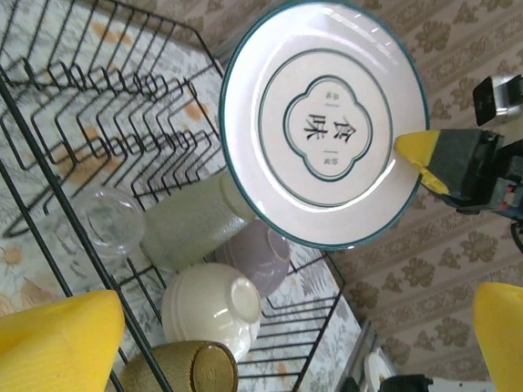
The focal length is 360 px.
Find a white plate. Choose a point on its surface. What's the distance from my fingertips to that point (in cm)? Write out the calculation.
Where the fingertips would meet: pixel (295, 303), depth ≈ 9.4 cm
White plate: pixel (323, 90), depth ≈ 29.8 cm
Forward = object depth − fingertip depth = 29.8 − 9.4 = 20.4 cm
Right of the fingertips ≈ 2.7 cm
Down from the fingertips ≈ -10.4 cm
Total distance = √(forward² + right² + down²) = √(20.4² + 2.7² + (-10.4)²) = 23.1 cm
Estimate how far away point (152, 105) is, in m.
0.540
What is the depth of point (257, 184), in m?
0.256
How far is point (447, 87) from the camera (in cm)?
72.5
